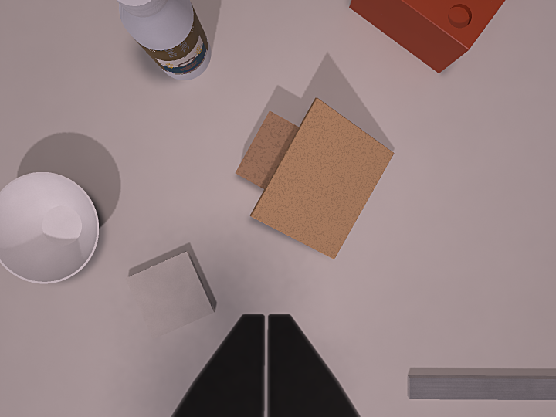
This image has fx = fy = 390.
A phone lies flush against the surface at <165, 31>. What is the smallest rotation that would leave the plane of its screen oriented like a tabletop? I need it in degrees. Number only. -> 67
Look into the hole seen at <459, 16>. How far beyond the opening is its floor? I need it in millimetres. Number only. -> 4
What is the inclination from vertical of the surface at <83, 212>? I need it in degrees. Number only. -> 47
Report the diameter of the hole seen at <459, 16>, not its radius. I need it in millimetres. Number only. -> 16
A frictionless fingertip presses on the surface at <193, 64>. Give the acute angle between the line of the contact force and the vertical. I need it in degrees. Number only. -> 90
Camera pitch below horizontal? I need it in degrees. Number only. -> 88
